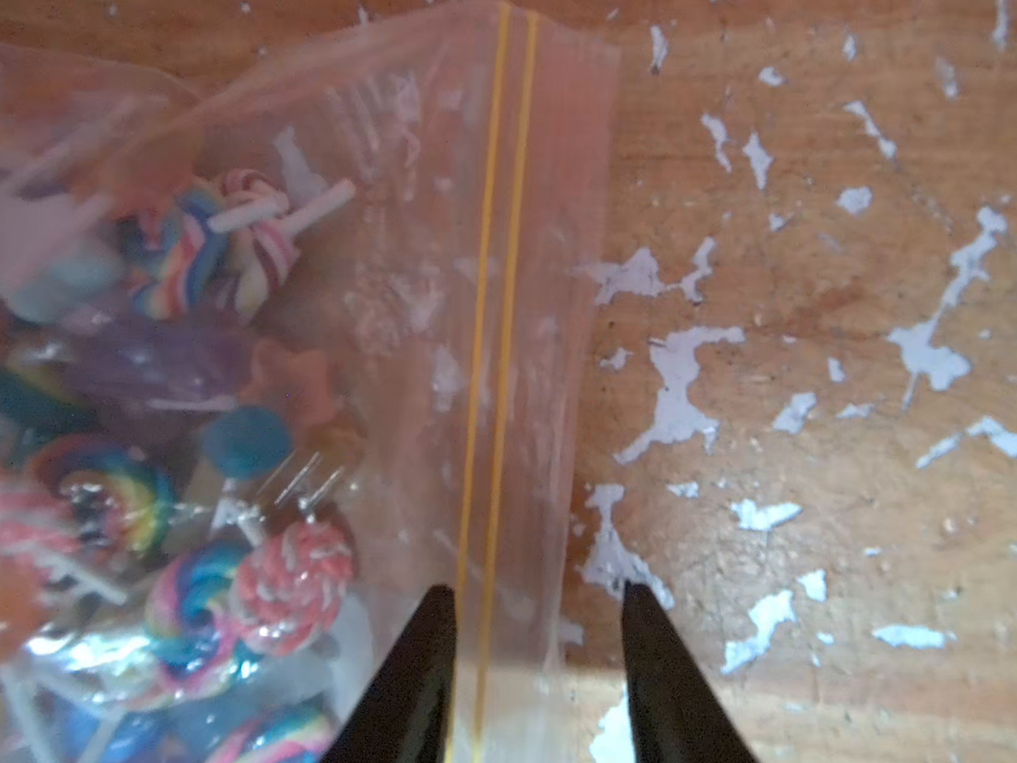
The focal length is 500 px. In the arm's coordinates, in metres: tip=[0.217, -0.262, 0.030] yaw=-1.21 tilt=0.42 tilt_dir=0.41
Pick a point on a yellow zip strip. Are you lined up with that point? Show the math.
Yellow zip strip: pixel (533, 19)
Spot straight below the gripper: (532, 563)
Offset right in the picture ≈ 0.001 m
Offset up in the picture ≈ 0.111 m
Picture right, in the arm's axes = (cos(yaw), sin(yaw)) = (cos(-1.21), sin(-1.21)) = (0.353, -0.936)
Picture up, in the arm's axes = (-sin(yaw), cos(yaw)) = (0.936, 0.353)
Move = offset right × picture right + offset up × picture up = 0.001 × (0.353, -0.936) + 0.111 × (0.936, 0.353) = (0.104, 0.038) m
New position = tip + move = (0.217, -0.262) + (0.104, 0.038) = (0.321, -0.224) m
Length of the move = √(0.104² + 0.038²) = 0.111 m
Lined up (within 0.02 m)? 0.111 ≥ 0.02, so no
